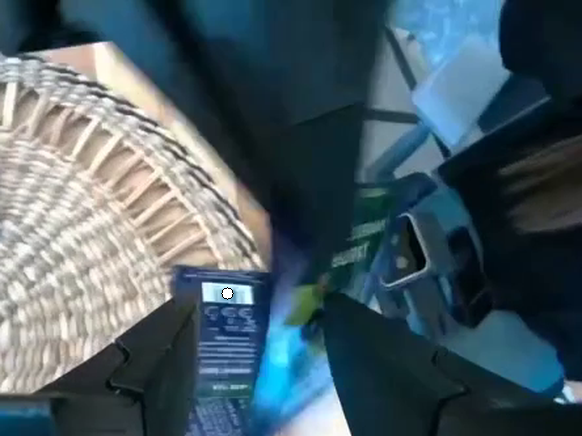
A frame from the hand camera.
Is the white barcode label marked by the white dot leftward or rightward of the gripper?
Should be left.
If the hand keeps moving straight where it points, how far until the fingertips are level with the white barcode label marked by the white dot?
The white barcode label marked by the white dot is 5.3 inches ahead.
